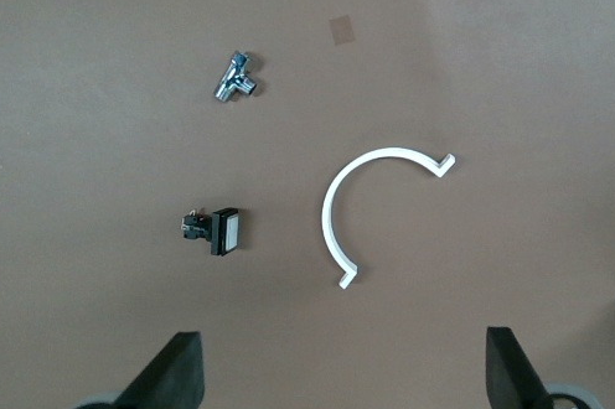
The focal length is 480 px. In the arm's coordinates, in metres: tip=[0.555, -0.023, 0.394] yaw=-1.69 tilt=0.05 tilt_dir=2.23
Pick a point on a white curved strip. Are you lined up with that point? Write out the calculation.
White curved strip: at (382, 153)
Going straight down, the gripper lands at: (380, 169)
Error right in the picture ≈ 0.003 m
Error up in the picture ≈ 0.019 m
Picture right, in the arm's axes = (cos(yaw), sin(yaw)) = (cos(-1.69), sin(-1.69)) = (-0.119, -0.993)
Picture up, in the arm's axes = (-sin(yaw), cos(yaw)) = (0.993, -0.119)
Move = error right * picture right + error up * picture up = 0.003 * (-0.119, -0.993) + 0.019 * (0.993, -0.119) = (0.019, -0.005) m
New position = tip + move = (0.555, -0.023) + (0.019, -0.005) = (0.574, -0.028) m
Distance to move = sqrt(0.019^2 + (-0.005)^2) = 0.01965 m
Lined up (within 0.02 m)? 0.01965 < 0.02, so yes
